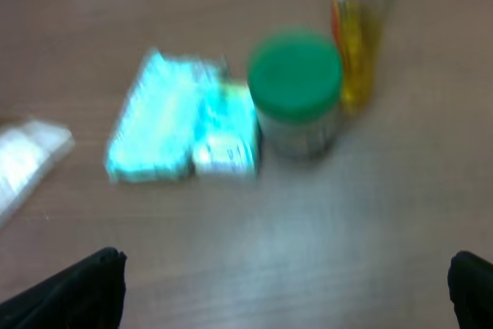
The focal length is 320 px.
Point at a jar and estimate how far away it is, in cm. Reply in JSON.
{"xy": [294, 64], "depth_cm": 21.4}
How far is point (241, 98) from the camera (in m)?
0.276
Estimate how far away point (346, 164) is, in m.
0.274
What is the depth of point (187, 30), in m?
0.344
